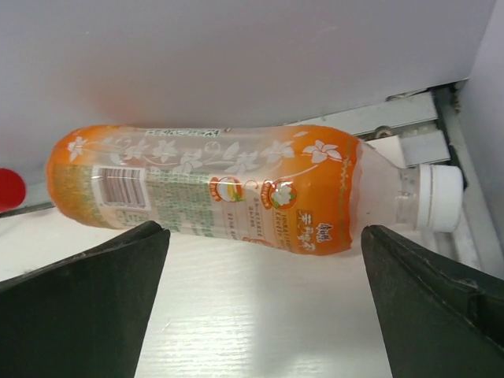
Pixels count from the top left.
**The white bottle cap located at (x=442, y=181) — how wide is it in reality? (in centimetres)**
About 1.8 cm

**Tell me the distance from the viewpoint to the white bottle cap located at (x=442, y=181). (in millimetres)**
About 144 mm

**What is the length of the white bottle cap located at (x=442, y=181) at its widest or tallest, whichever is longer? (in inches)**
About 1.1 in

